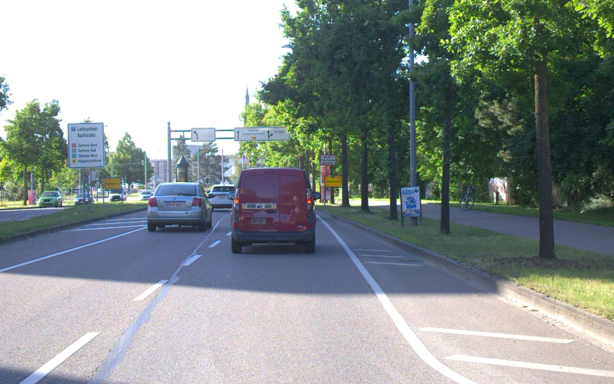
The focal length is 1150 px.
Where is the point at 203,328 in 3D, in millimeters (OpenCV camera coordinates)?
(-1069, 1395, 11797)

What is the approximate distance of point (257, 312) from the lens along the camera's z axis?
13.3 meters

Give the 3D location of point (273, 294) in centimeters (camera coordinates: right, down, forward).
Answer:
(-46, 137, 1553)

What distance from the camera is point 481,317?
12831 mm

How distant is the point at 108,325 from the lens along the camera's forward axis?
12.0m

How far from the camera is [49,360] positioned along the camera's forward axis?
9.68 meters

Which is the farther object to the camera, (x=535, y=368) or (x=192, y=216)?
(x=192, y=216)

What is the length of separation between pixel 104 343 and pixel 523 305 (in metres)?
5.79

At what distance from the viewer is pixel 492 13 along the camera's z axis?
18.4m

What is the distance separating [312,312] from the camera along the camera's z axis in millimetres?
13436

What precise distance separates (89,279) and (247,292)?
3170 mm

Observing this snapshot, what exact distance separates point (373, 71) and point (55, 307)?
1016 inches

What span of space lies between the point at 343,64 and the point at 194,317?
26.8 metres

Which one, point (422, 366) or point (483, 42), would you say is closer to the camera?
point (422, 366)

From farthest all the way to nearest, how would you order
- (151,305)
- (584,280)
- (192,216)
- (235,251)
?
(192,216) > (235,251) > (584,280) > (151,305)

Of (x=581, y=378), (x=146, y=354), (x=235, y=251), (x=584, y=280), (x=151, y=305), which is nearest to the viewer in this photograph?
(x=581, y=378)

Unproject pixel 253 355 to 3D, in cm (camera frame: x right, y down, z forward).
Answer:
(-47, 143, 1012)

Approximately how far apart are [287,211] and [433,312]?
31.8 feet

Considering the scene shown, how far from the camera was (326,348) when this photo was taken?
34.5 ft

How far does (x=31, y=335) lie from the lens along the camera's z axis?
1139 cm

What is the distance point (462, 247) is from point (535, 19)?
7.70 m

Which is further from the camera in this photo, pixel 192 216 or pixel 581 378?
pixel 192 216

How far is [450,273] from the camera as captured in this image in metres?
19.1
